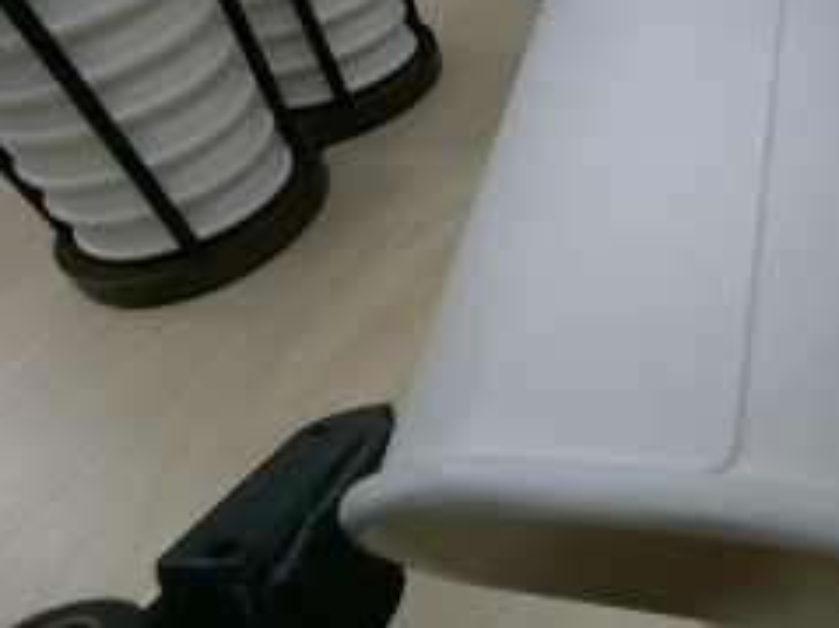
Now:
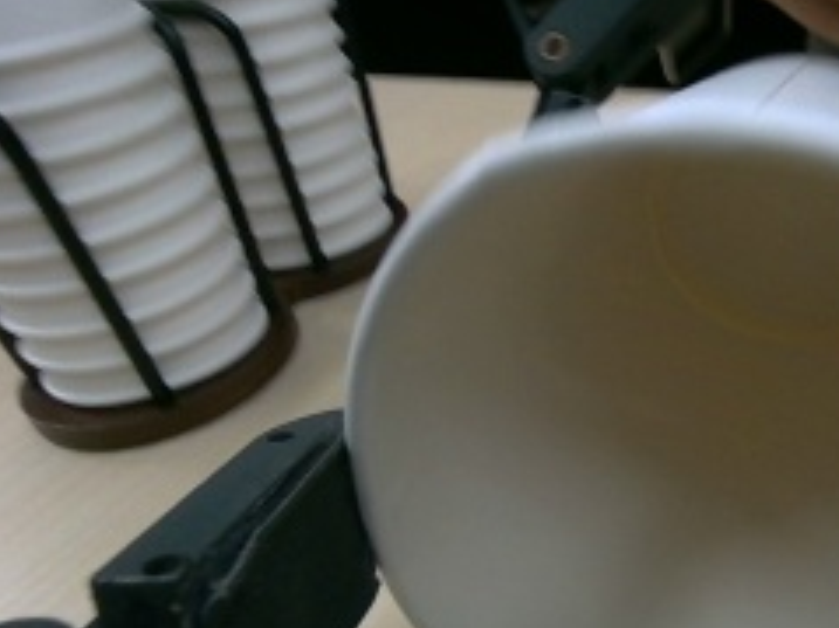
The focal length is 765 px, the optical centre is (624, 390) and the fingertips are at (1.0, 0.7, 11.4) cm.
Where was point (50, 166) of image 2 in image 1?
out of view
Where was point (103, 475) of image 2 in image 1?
[145, 331]
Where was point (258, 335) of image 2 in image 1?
[285, 179]
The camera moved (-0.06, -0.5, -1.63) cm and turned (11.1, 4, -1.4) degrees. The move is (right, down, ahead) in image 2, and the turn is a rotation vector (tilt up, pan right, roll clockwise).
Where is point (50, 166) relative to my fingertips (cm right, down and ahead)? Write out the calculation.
Same point in image 1: out of view, so can't triangulate
Estimated depth ≈ 22.9 cm
Right of the camera ≈ -17.4 cm
Down from the camera ≈ -6.8 cm
From the fingertips = (right, down, depth) - fingertips = (-17.4, -6.8, 22.9) - (1.0, 0.7, 11.4) = (-18.4, -7.5, 11.5) cm
Would the fingertips close on that exact spot? no
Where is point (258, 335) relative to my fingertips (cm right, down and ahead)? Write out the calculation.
Same point in image 1: (285, 179)
Lens distortion: small
Corrected for the turn = (285, 179) rotated by (-11.1, -4, 1.4) degrees = (236, 319)
Shift in x = 236 - 258 = -22 px
Pixels from centre = 236 - 624 = -388 px
Depth = (focal length × move right - pixels from centre × move ahead) / shift = (765 × (-0.06) - (-388) × (-1.63)) / (-22) = (-45.9 - 632.44) / (-22) = -678.34 / (-22) = 30.8 cm
Right of the camera = (x - centre x) × depth / focal length = (258 - 624) × 30.8 / 765 = -14.7 cm
Down from the camera = (y - centre y) × depth / focal length = (335 - 390) × 30.8 / 765 = -2.2 cm
From the fingertips = (right, down, depth) - fingertips = (-14.7, -2.2, 30.8) - (1.0, 0.7, 11.4) = (-15.7, -2.9, 19.4) cm
Would the fingertips close on that exact spot? no
